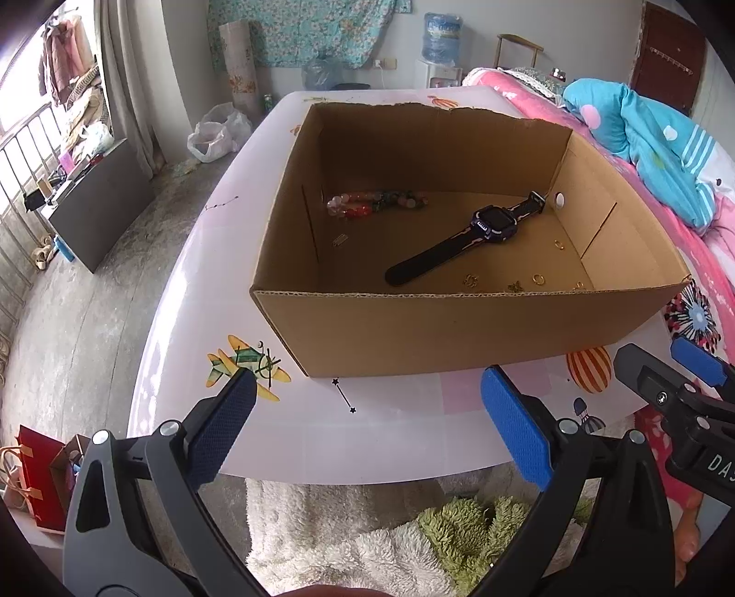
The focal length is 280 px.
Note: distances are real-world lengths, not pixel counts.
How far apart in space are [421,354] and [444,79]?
2.008 m

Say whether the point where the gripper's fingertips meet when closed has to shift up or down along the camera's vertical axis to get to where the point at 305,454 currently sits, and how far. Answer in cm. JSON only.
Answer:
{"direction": "down", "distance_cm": 7.5}

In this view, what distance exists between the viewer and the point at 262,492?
0.184 meters

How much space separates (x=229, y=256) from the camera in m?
0.260

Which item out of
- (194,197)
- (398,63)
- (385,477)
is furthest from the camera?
(398,63)

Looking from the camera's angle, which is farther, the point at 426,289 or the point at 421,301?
the point at 426,289

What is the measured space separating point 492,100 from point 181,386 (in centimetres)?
77.2

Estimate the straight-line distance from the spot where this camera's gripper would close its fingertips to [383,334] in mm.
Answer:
17

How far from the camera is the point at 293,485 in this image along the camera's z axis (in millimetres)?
180

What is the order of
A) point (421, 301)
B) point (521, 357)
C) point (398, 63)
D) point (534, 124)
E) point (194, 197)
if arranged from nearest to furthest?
1. point (421, 301)
2. point (521, 357)
3. point (534, 124)
4. point (194, 197)
5. point (398, 63)

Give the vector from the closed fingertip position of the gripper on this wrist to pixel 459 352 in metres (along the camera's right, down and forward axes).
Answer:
(0.054, 0.001, 0.029)

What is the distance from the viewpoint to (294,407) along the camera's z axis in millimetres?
184

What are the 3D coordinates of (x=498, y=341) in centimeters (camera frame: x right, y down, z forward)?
(7.5, 2.9, 15.0)

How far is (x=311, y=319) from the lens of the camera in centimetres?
12.0

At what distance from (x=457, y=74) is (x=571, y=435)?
2.100m

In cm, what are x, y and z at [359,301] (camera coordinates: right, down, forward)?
(-0.4, 0.3, 10.6)

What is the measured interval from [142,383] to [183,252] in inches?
6.10

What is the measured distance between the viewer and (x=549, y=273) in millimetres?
247

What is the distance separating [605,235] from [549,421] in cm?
25.4

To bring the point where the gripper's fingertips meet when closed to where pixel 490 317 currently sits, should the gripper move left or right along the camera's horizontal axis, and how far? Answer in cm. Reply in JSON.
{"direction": "right", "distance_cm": 5.6}

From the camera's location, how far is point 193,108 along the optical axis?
1.147 meters

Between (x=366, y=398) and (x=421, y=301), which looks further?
(x=366, y=398)

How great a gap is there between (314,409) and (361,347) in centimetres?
7.3

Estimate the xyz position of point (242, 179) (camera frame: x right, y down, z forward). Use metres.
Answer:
(-0.175, -0.157, 0.340)

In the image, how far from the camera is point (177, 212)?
1.048 metres

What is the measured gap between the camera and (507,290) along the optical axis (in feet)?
0.779

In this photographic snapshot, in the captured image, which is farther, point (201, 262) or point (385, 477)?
point (201, 262)
